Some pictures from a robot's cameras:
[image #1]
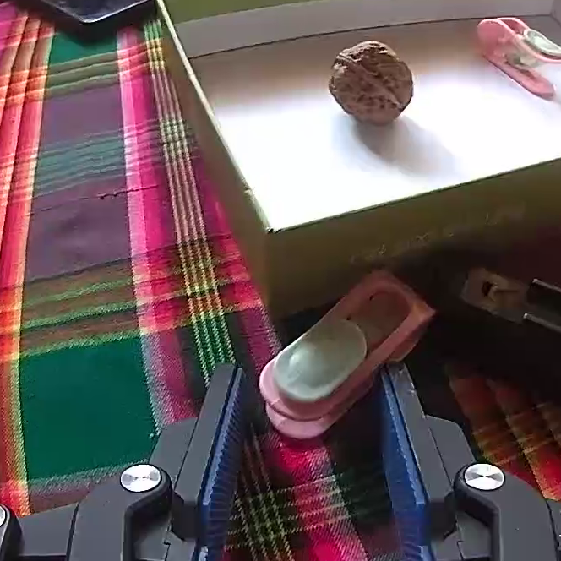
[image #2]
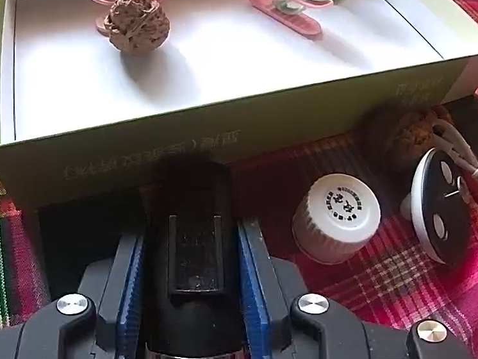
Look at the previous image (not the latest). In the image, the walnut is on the right.
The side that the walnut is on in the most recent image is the left.
